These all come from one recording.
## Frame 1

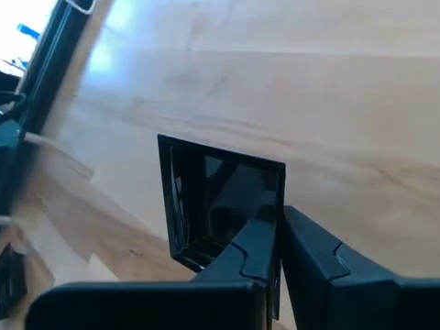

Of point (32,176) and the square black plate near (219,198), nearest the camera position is the square black plate near (219,198).
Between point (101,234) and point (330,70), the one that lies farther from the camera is point (101,234).
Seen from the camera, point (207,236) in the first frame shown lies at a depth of six inches.
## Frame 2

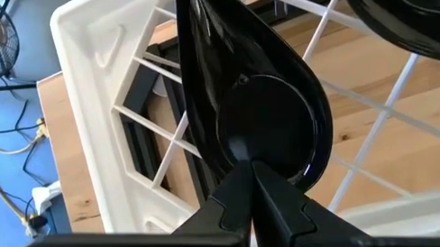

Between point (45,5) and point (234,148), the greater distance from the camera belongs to point (45,5).
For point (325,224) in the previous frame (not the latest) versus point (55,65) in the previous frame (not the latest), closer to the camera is point (325,224) in the previous frame (not the latest).
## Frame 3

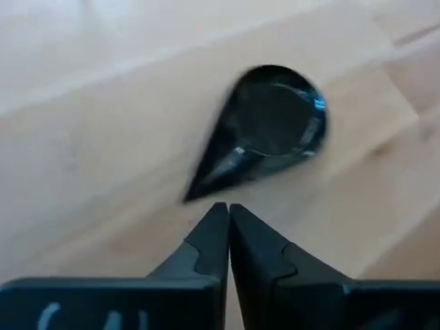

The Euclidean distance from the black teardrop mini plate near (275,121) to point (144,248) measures three inches.
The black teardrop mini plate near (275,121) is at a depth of six inches.
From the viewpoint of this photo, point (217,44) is six inches away.
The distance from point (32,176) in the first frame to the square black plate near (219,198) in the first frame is thirteen inches.
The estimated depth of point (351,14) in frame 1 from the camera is six inches.
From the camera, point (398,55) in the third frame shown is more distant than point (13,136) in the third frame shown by four inches.
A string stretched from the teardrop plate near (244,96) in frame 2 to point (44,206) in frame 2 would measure fifty-five inches.
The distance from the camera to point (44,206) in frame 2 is forty-eight inches.
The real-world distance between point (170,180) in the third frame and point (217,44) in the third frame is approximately three inches.
